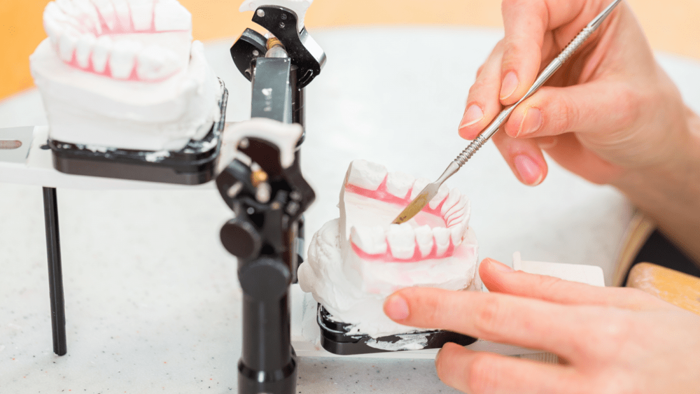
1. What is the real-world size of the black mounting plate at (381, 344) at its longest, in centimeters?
6.1 centimeters
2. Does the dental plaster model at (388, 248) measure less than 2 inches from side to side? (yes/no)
no
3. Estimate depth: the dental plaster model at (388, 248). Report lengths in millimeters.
347 millimeters
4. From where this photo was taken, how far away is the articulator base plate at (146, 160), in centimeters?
31.9 centimeters
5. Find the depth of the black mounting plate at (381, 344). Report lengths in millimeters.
365 millimeters
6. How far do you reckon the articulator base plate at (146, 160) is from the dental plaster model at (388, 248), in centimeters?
9.4 centimeters
